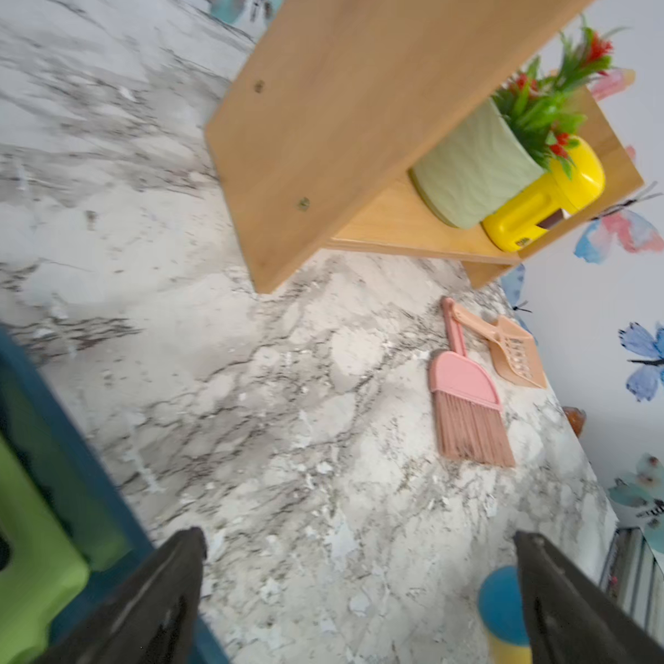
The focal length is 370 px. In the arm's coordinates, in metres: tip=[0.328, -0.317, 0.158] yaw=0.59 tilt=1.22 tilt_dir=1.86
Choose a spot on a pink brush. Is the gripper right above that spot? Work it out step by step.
Pink brush: at (471, 432)
Going straight down, the gripper lands at: (176, 592)
Gap right in the image ≈ 0.252 m
Gap up in the image ≈ 0.141 m
Image right, in the arm's axes = (cos(yaw), sin(yaw)) = (cos(0.59), sin(0.59)) = (0.831, 0.556)
Image up, in the arm's axes = (-sin(yaw), cos(yaw)) = (-0.556, 0.831)
Move = gap right × image right + gap up × image up = 0.252 × (0.831, 0.556) + 0.141 × (-0.556, 0.831) = (0.131, 0.257) m
Goal = tip + move = (0.328, -0.317) + (0.131, 0.257) = (0.459, -0.060) m
Distance to move = √(0.131² + 0.257²) = 0.288 m
Lined up (within 0.02 m)? 0.288 ≥ 0.02, so no
